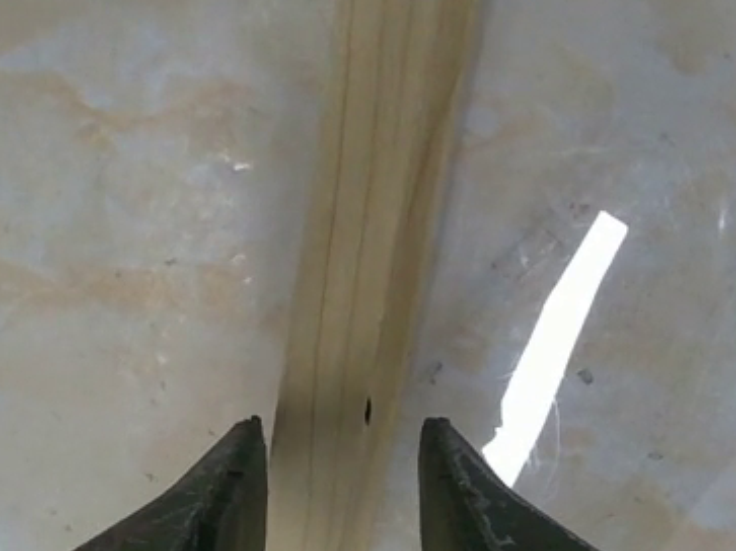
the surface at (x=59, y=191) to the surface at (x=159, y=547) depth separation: 64mm
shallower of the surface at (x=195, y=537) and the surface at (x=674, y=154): The surface at (x=195, y=537)
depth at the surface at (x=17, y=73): 146mm
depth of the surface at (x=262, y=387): 163mm
